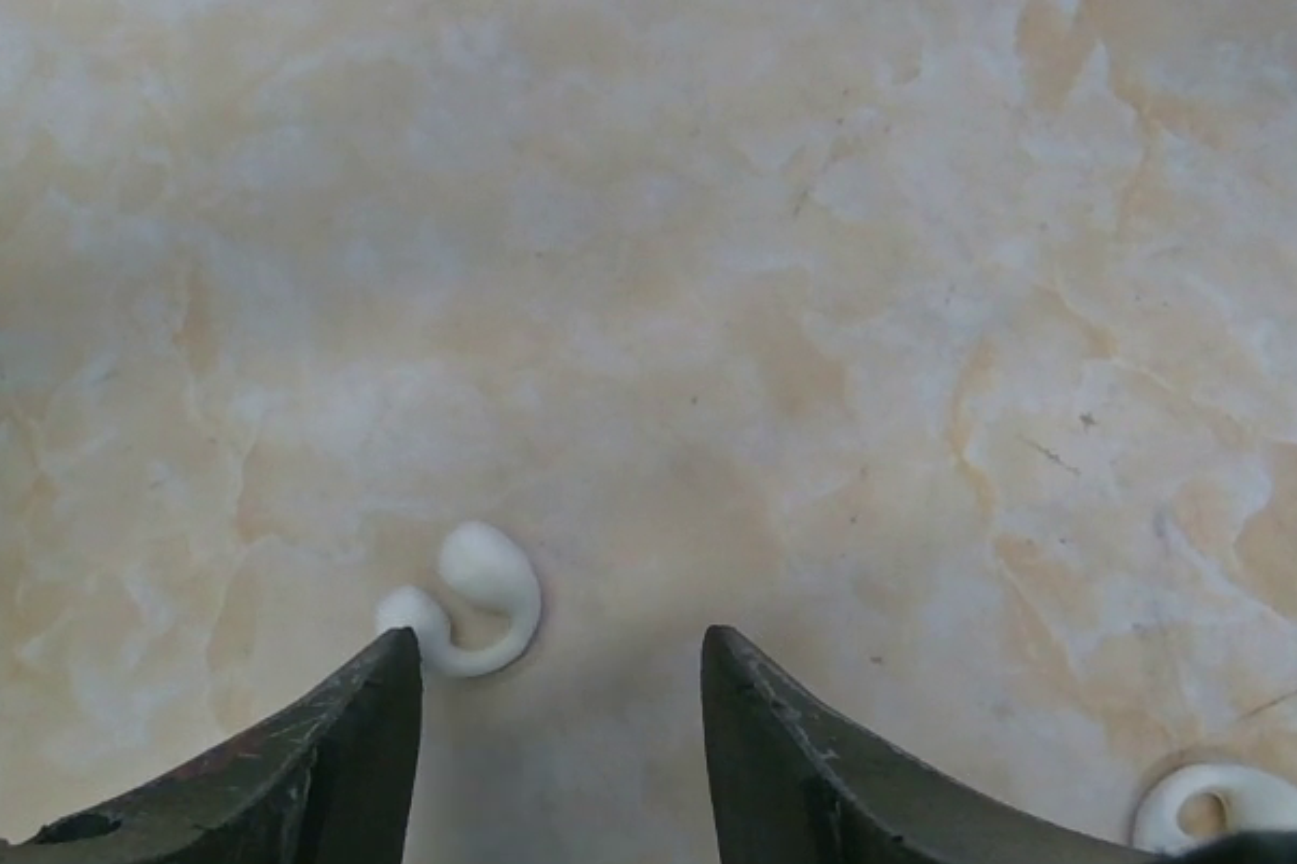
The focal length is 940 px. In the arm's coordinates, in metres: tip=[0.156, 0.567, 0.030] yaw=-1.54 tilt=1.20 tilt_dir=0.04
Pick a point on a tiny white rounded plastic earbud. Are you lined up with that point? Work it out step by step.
Tiny white rounded plastic earbud: pixel (487, 569)
Going straight down, the gripper lands at: (563, 665)
Gap right in the image ≈ -0.014 m
Gap up in the image ≈ 0.016 m
Image right, in the arm's axes = (cos(yaw), sin(yaw)) = (cos(-1.54), sin(-1.54)) = (0.031, -1.000)
Image up, in the arm's axes = (-sin(yaw), cos(yaw)) = (1.000, 0.031)
Move = gap right × image right + gap up × image up = -0.014 × (0.031, -1.000) + 0.016 × (1.000, 0.031) = (0.016, 0.014) m
Goal = tip + move = (0.156, 0.567) + (0.016, 0.014) = (0.172, 0.581) m
Length of the move = √(0.016² + 0.014²) = 0.021 m
Lined up (within 0.02 m)? 0.021 ≥ 0.02, so no
